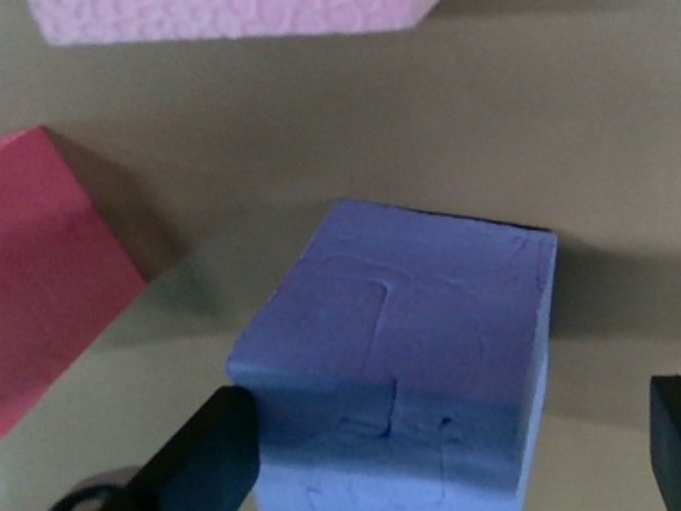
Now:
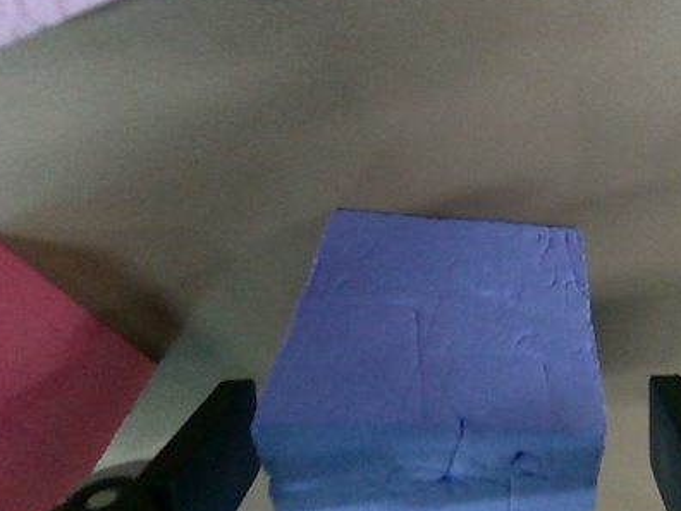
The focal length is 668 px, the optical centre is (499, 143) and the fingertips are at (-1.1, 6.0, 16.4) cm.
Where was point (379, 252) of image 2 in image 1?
[368, 236]
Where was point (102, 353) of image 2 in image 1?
[105, 259]
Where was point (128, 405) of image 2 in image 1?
[114, 312]
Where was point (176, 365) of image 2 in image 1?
[165, 289]
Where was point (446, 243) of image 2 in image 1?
[429, 235]
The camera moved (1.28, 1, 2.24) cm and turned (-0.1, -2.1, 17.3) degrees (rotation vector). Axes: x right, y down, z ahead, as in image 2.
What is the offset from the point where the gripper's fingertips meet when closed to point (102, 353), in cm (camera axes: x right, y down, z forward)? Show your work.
In image 1: (105, 259)
Lens distortion: small
With the camera's turn undone = (105, 259) rotated by (0.1, 2.1, -17.3) degrees = (188, 362)
Disparity in x = 188 - 102 = 86 px
Pixels from centre = 188 - 499 = -311 px
Depth = (focal length * move right - pixels from centre * move ahead) / disparity = (668 * 1.28 - (-311) * 2.24) / 86 = (855.04 - (-696.64)) / 86 = 1551.68 / 86 = 18.0 cm
Right of the camera = (x - centre x) * depth / focal length = (102 - 499) * 18.0 / 668 = -10.7 cm
Down from the camera = (y - centre y) * depth / focal length = (353 - 143) * 18.0 / 668 = 5.7 cm
From the fingertips = (right, down, depth) - fingertips = (-10.7, 5.7, 18.0) - (-1.1, 6.0, 16.4) = (-9.6, -0.3, 1.6) cm
Between the fingers? no
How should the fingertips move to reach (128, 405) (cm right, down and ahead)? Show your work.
In image 1: (114, 312)
Lens distortion: small
With the camera's turn undone = (114, 312) rotated by (0.1, 2.1, -17.3) degrees = (211, 409)
Disparity in x = 211 - 128 = 83 px
Pixels from centre = 211 - 499 = -288 px
Depth = (focal length * move right - pixels from centre * move ahead) / disparity = (668 * 1.28 - (-288) * 2.24) / 83 = (855.04 - (-645.12)) / 83 = 1500.16 / 83 = 18.1 cm
Right of the camera ~ -10.2 cm
Down from the camera ~ 7.2 cm
From the fingertips = (right, down, depth) - fingertips = (-10.2, 7.2, 18.1) - (-1.1, 6.0, 16.4) = (-9.1, 1.2, 1.7) cm
Between the fingers? no
